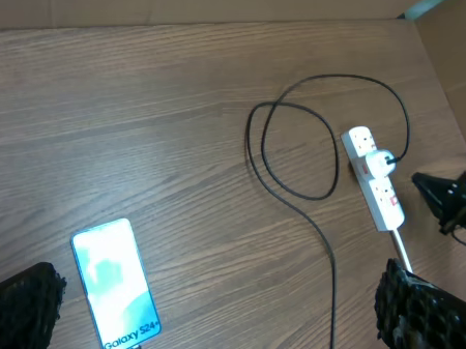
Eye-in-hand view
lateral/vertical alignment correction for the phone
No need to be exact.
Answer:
left 5 inches / down 11 inches
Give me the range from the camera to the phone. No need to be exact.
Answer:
17 inches
